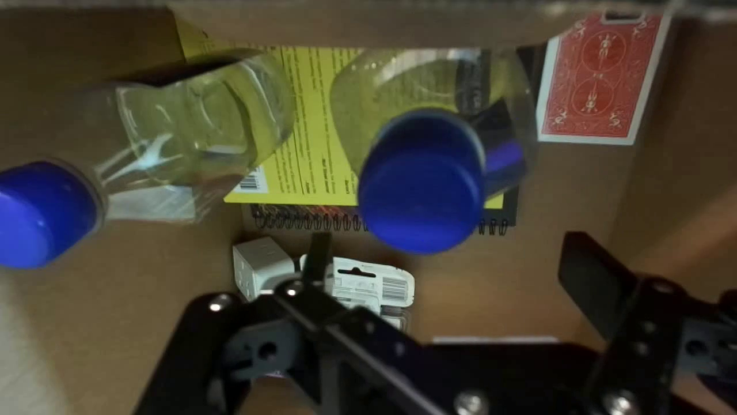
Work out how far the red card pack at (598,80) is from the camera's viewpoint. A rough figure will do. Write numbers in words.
Twenty-six centimetres
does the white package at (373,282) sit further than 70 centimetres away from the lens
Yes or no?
No
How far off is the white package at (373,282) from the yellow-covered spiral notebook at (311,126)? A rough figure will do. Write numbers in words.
Fifteen centimetres
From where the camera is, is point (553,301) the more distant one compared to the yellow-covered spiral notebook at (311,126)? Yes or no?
Yes
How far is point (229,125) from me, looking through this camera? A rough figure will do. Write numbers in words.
Twenty centimetres
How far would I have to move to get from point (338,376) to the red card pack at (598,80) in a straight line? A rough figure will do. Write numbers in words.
Twenty-five centimetres
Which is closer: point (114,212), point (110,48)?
Point (114,212)
